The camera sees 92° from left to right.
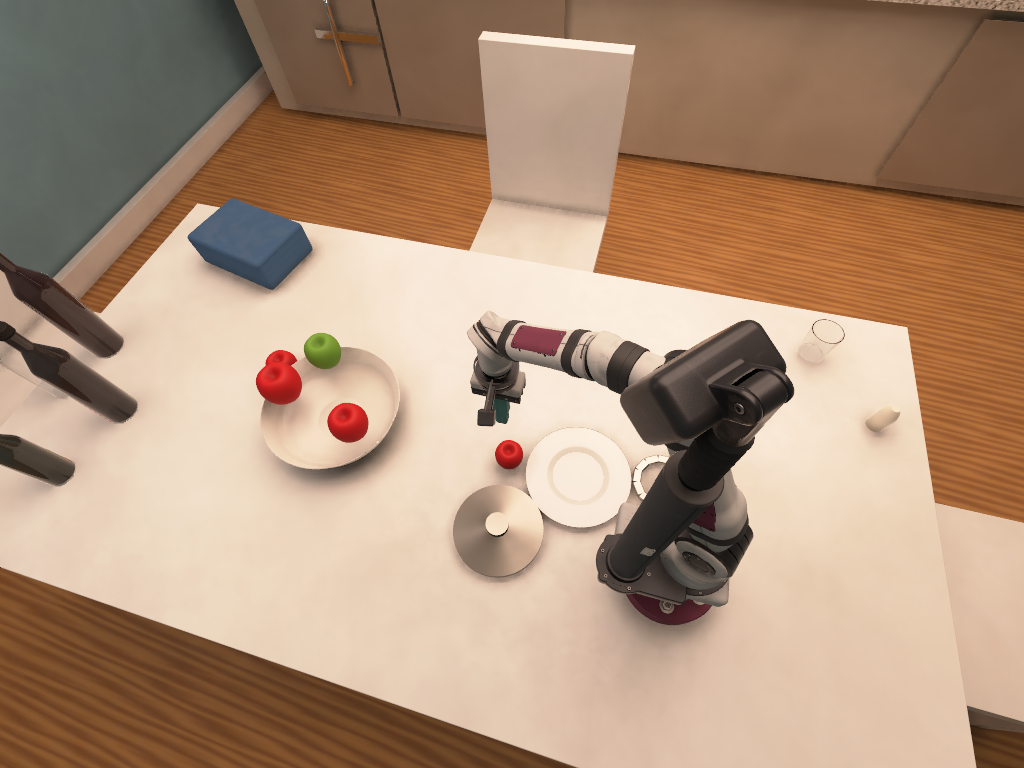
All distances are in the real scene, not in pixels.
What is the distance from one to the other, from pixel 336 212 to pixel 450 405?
1938 mm

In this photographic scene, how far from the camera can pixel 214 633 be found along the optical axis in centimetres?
91.1

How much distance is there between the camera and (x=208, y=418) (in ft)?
3.758

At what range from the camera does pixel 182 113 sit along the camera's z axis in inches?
108.02

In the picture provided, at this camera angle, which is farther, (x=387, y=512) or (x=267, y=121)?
(x=267, y=121)

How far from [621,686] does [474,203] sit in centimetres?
234.0

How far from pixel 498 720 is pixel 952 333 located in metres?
2.395

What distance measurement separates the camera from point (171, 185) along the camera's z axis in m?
2.706

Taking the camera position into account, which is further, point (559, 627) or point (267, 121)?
point (267, 121)

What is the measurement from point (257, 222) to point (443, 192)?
1.497 metres

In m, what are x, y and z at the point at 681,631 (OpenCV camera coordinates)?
(0.305, 0.445, 0.884)

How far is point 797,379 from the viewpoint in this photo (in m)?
1.139

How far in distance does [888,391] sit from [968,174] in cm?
207.4

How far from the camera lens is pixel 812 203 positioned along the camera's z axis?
251.7cm

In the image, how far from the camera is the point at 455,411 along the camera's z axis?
113.0 centimetres

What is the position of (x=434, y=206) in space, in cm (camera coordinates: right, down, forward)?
(-41.2, -94.4, 261.6)

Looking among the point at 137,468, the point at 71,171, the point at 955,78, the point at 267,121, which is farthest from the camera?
the point at 267,121

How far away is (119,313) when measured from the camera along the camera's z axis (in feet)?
4.335

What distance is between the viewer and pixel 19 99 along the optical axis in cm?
203.3

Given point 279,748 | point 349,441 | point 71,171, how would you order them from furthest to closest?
1. point 71,171
2. point 279,748
3. point 349,441

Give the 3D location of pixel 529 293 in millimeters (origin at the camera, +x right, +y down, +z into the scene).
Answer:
(46, -240, 1303)

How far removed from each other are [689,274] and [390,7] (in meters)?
1.958

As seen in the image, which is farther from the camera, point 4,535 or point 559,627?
point 4,535
